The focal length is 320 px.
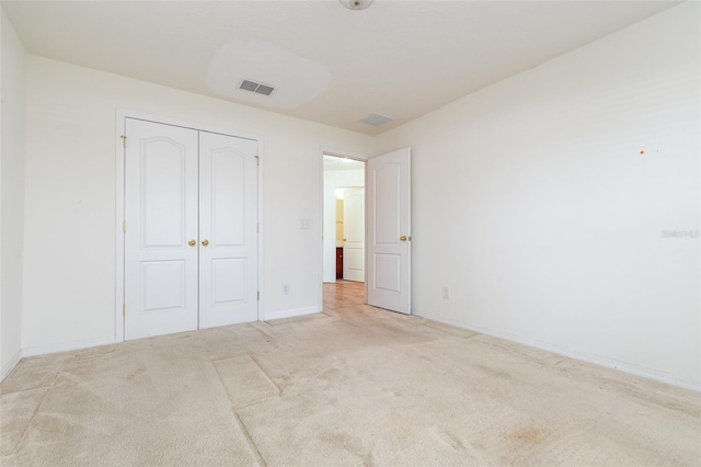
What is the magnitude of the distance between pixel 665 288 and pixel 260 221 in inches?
141

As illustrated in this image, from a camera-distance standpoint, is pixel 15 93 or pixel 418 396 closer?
pixel 418 396

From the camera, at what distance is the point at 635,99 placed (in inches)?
89.7

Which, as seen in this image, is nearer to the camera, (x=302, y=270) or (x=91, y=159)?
(x=91, y=159)

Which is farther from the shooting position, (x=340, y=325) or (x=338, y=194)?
(x=338, y=194)

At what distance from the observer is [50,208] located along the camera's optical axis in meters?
2.68

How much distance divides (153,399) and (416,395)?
5.12 feet

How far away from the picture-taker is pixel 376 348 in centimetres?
280

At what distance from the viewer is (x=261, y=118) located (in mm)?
3789

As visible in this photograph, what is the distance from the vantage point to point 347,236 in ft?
26.0

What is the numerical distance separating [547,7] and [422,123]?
1.94 metres

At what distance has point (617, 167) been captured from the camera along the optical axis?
2.36m

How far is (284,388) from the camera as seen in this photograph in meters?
2.03

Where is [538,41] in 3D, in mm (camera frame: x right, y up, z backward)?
(1444, 1477, -2465)

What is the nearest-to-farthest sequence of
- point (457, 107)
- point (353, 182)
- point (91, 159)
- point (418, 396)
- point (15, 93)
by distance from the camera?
point (418, 396)
point (15, 93)
point (91, 159)
point (457, 107)
point (353, 182)

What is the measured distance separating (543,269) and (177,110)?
383cm

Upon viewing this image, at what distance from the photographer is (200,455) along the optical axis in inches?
54.9

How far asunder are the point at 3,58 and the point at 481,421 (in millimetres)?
3707

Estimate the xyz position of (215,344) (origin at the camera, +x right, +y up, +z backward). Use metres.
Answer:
(-1.22, -1.00, -2.90)

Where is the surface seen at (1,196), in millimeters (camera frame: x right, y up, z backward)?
(-2324, 244, -2137)

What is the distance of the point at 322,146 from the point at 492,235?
2376 millimetres

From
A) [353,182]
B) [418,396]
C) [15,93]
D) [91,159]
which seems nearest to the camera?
[418,396]

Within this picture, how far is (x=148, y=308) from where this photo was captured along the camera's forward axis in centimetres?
311
